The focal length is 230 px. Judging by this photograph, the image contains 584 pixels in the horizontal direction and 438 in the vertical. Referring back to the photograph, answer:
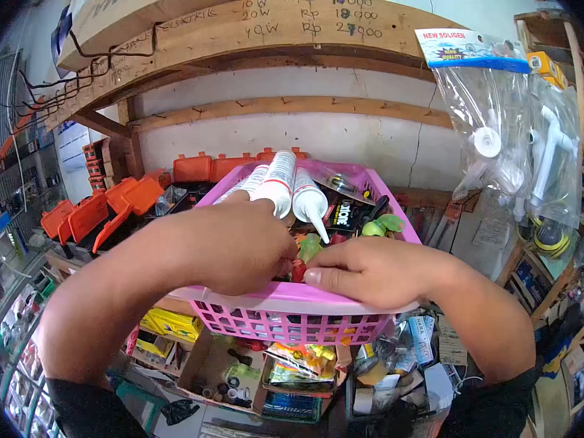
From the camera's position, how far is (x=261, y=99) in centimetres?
51.9

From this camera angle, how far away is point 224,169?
66.4 centimetres

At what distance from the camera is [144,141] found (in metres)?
0.622

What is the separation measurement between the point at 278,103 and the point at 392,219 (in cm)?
42.1

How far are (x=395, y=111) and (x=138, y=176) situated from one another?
2.833ft

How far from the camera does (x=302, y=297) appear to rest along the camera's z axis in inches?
6.93

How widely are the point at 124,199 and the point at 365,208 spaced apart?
549 millimetres

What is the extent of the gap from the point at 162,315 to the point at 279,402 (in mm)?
444

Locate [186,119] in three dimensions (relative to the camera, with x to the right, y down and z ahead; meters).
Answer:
(-0.317, -0.302, 0.577)

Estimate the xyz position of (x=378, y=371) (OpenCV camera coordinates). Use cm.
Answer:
(24.3, 42.4, 48.7)

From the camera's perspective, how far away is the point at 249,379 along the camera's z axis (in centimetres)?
44.3

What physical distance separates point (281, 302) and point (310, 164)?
0.399m

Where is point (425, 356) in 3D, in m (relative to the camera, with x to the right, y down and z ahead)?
(0.376, 0.386, 0.461)

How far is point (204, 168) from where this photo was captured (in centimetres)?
66.5

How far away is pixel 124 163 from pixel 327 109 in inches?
27.68

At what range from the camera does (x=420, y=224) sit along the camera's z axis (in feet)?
2.120

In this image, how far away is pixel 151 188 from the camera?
21.80 inches

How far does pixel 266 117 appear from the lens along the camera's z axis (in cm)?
57.0
